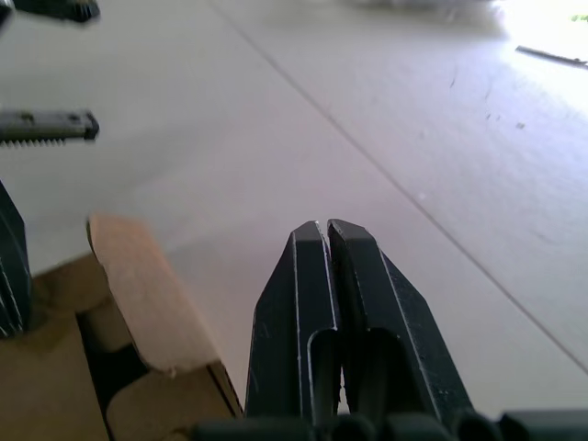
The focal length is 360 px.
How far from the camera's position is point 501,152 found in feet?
0.900

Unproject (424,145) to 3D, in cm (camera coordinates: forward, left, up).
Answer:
(27.8, -10.0, 5.6)

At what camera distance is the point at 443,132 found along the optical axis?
0.286 m

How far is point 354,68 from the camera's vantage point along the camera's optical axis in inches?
13.41

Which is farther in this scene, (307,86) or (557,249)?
(307,86)

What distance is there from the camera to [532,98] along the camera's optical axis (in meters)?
0.323

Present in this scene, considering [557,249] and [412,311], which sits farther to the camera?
[557,249]

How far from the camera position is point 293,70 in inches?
13.26

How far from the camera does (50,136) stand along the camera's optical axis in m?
0.157

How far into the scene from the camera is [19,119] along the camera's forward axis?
0.495 ft

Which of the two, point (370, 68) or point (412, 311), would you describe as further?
point (370, 68)

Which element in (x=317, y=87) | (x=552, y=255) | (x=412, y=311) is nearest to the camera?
(x=412, y=311)

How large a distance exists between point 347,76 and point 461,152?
12.7 centimetres

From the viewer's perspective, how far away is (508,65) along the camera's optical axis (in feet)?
1.179

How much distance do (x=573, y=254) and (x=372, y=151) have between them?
14.5 centimetres

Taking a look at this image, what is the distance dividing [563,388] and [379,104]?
232 mm

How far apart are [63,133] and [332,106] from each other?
0.675 ft

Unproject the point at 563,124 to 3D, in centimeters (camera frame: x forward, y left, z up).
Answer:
(30.2, -22.9, 8.0)

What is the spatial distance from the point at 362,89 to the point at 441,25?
170 mm

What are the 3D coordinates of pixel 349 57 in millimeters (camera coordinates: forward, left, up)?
(353, -54, 158)

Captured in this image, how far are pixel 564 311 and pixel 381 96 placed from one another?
0.211m

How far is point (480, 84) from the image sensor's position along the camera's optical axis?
0.332 metres

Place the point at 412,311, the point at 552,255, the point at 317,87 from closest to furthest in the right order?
the point at 412,311, the point at 552,255, the point at 317,87
